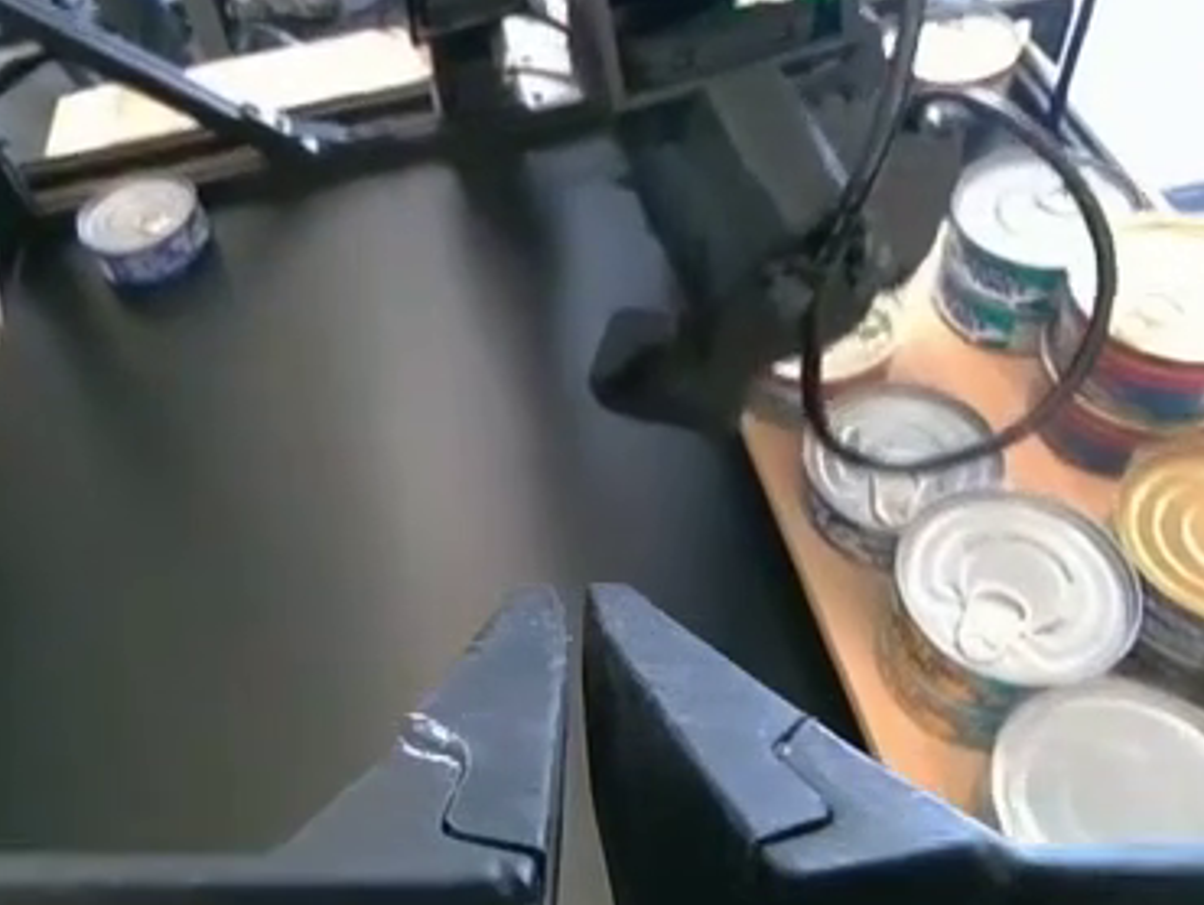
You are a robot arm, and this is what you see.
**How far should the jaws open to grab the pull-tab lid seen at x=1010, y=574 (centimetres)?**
around 8.4 centimetres

